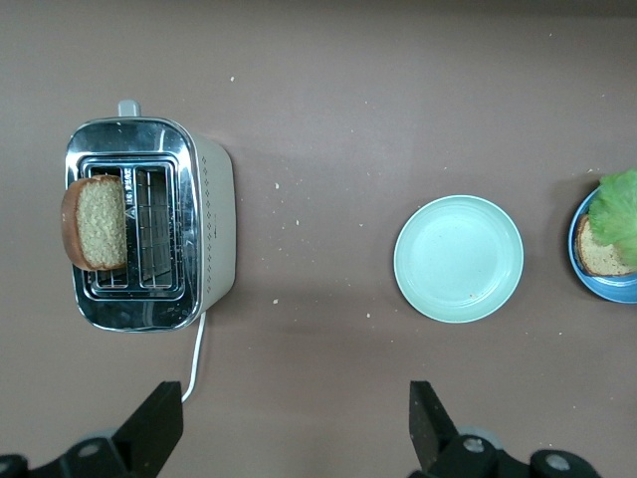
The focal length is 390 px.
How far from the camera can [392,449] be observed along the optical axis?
0.644 metres

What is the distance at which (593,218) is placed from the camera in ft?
1.883

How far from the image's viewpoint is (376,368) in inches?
24.79

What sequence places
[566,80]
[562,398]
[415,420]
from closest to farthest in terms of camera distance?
[415,420] < [566,80] < [562,398]

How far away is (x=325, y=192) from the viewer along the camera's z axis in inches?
23.71

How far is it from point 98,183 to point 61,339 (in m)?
0.372

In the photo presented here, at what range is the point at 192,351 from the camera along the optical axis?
63.5 cm

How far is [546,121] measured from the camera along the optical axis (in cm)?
58.2

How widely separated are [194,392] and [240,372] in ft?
0.284

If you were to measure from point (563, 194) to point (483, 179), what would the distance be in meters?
0.128

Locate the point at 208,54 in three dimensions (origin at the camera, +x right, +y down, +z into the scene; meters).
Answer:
(-0.173, -0.288, 0.585)

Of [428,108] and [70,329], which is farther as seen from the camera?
[70,329]

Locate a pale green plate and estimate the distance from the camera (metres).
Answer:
[458, 259], 0.599 metres

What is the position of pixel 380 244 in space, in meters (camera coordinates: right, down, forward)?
(0.093, 0.002, 0.608)

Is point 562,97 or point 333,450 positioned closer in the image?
point 562,97

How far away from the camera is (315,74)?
0.584 m

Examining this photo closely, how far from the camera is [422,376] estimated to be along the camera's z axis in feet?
2.064

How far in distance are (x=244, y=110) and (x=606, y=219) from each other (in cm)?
56.9

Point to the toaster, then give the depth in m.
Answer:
(214, 229), 0.487 m
